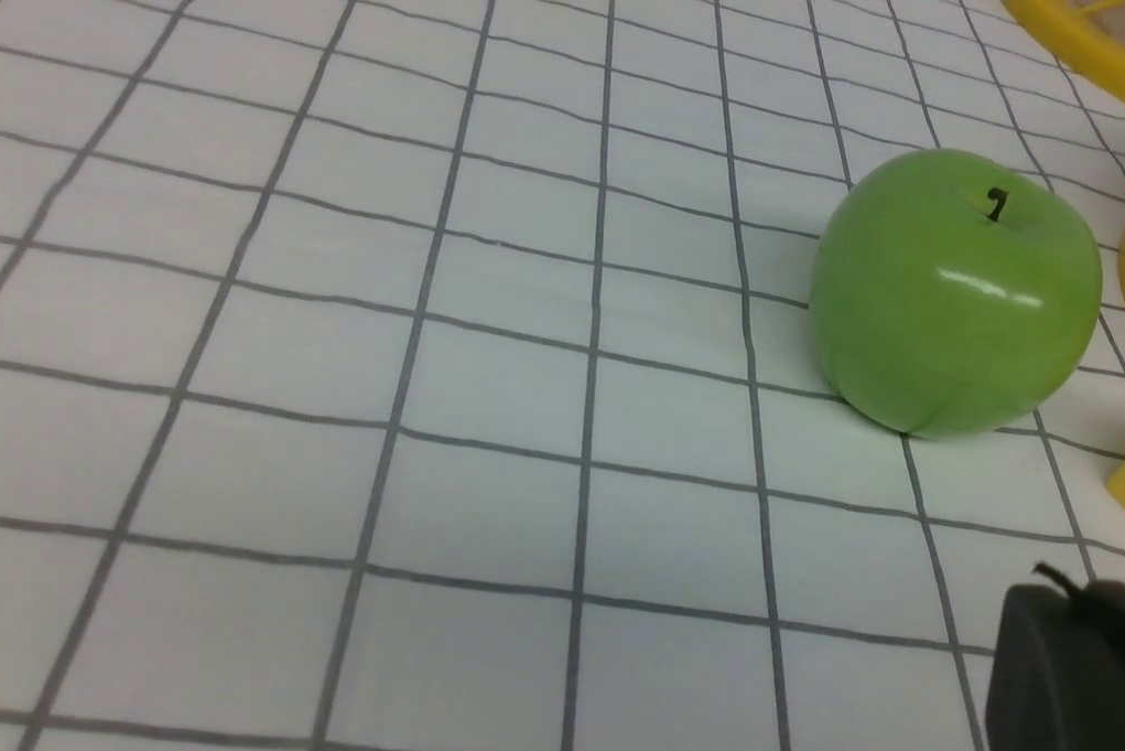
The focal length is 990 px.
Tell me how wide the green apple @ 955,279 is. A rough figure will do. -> 7 centimeters
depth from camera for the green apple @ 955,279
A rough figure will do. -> 25 centimeters
